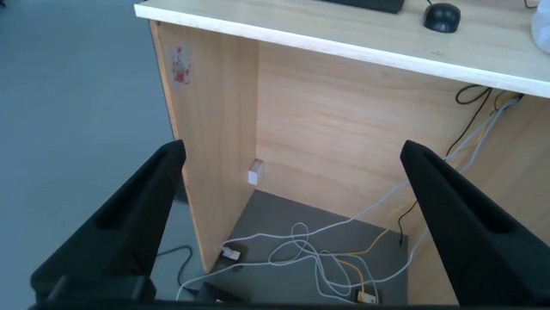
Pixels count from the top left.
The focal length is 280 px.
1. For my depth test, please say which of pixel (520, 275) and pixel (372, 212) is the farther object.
pixel (372, 212)
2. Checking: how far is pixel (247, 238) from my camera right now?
1.203 m
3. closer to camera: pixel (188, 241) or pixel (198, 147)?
pixel (198, 147)
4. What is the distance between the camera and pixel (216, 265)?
1.129 m
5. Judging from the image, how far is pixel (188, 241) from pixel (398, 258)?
0.869 m
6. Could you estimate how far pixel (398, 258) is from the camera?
1.151 m
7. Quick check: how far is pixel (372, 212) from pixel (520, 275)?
1.216 m
